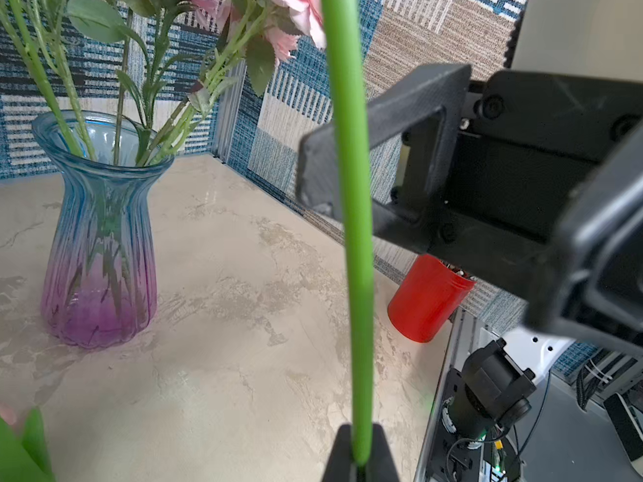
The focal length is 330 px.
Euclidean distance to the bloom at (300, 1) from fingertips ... 26.9 centimetres.
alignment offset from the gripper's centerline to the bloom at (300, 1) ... Left: 4.7 centimetres / up: 13.5 centimetres.
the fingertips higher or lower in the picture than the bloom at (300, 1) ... Lower.
